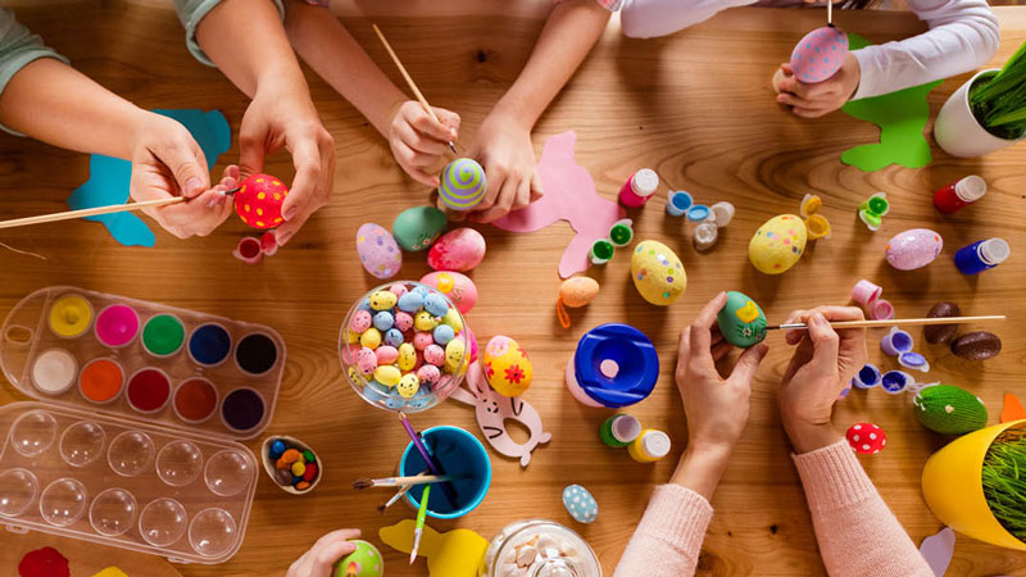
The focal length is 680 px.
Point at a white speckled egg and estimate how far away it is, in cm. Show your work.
Location: (657, 273)
Edge pixels: (641, 242), (672, 303)
Size in the image = √((672 − 641)² + (303 − 242)²) = 68 px
Actual size ≈ 5.5 cm
Distance from the camera = focal length × actual size ÷ size in the image = 680 × 5.5 ÷ 68 = 55.0 cm
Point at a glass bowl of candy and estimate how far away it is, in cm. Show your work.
Location: (404, 346)
Edge pixels: (339, 335), (470, 359)
Size in the image = √((470 − 339)² + (359 − 335)²) = 133 px
Actual size ≈ 9.9 cm
Distance from the camera = focal length × actual size ÷ size in the image = 680 × 9.9 ÷ 133 = 50.6 cm
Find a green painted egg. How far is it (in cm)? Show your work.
Location: (949, 409)
Edge pixels: (912, 403), (985, 417)
Size in the image = √((985 − 912)² + (417 − 403)²) = 74 px
Actual size ≈ 6.2 cm
Distance from the camera = focal length × actual size ÷ size in the image = 680 × 6.2 ÷ 74 = 57.0 cm
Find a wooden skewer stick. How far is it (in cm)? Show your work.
Location: (894, 322)
Edge pixels: (766, 327), (1004, 317)
Size in the image = √((1004 − 766)² + (327 − 317)²) = 238 px
Actual size ≈ 18.9 cm
Distance from the camera = focal length × actual size ÷ size in the image = 680 × 18.9 ÷ 238 = 54.0 cm
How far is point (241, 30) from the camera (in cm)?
53.5
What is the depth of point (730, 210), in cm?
59.4
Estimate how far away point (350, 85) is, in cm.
58.1
